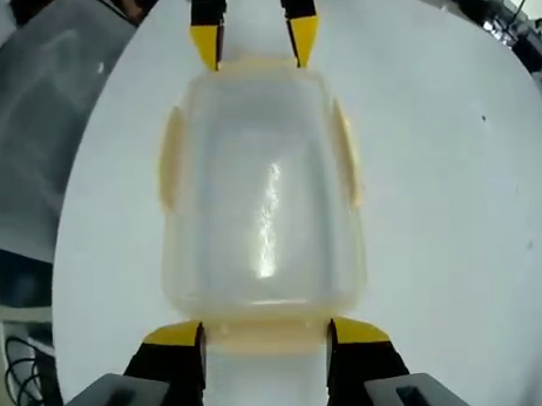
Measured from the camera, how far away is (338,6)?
14.18 inches

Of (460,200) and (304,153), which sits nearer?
(304,153)

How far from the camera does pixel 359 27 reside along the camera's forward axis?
331 mm

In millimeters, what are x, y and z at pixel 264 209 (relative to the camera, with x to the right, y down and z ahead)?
(-5, 5, 177)

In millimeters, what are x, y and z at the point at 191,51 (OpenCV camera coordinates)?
(-112, -218, 294)

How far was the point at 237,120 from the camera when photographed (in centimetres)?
20.1

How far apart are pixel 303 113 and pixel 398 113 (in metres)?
0.140

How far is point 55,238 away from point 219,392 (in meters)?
0.240

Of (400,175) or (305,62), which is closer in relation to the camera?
(305,62)

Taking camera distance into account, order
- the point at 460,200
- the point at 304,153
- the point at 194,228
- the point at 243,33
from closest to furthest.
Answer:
the point at 194,228
the point at 304,153
the point at 460,200
the point at 243,33

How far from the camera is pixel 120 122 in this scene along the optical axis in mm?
250

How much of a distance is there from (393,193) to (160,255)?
226 mm

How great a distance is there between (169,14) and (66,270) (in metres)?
0.462

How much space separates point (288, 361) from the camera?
0.172 m

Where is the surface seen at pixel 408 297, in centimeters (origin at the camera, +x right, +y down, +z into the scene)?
(12.6, 8.5, 18.9)

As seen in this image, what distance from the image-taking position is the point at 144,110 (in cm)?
25.5

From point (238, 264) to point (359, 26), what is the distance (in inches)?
16.80

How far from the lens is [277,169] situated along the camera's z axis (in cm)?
18.8

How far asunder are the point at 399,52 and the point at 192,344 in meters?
0.448

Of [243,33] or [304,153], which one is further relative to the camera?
[243,33]

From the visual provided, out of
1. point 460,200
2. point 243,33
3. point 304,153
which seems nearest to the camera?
point 304,153

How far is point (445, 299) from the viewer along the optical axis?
187 mm

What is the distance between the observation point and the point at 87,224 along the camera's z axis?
0.680 ft
